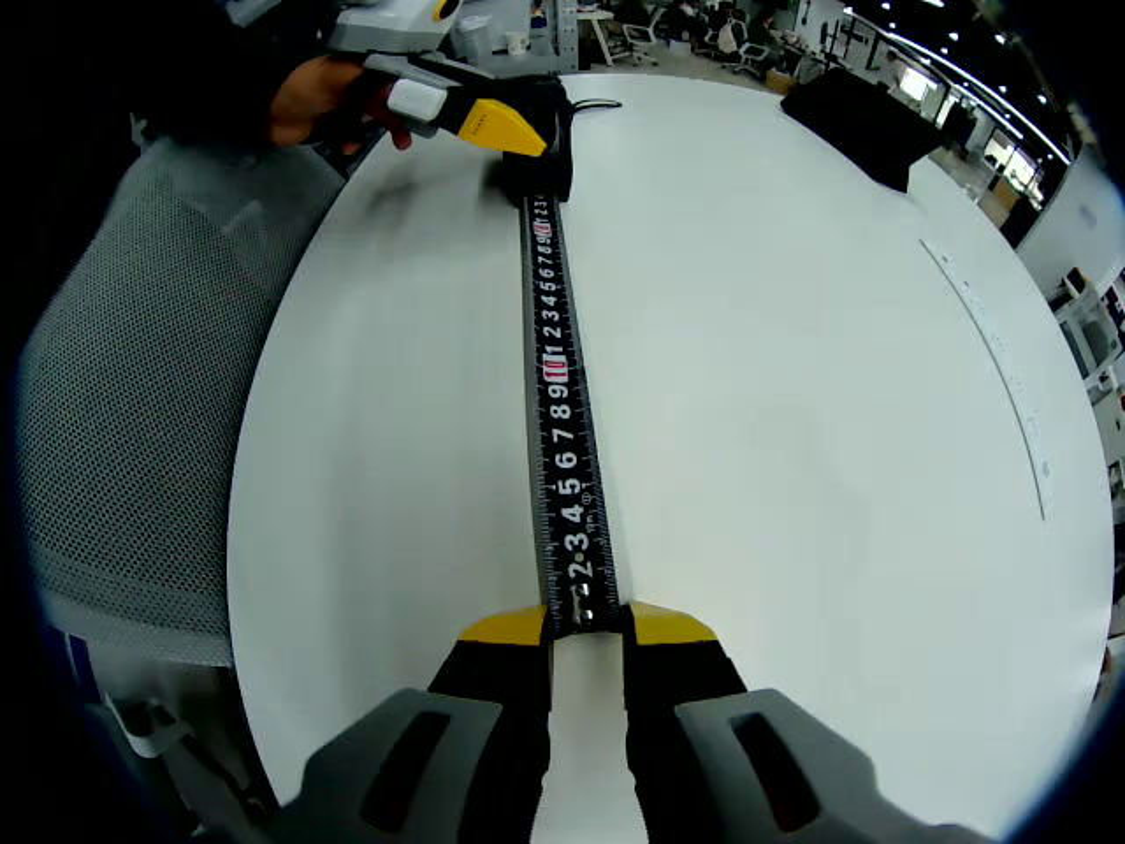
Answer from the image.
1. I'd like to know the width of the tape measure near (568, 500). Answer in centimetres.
Close to 2.4 centimetres.
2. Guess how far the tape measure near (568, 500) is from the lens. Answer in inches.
I'd say 5.2 inches.
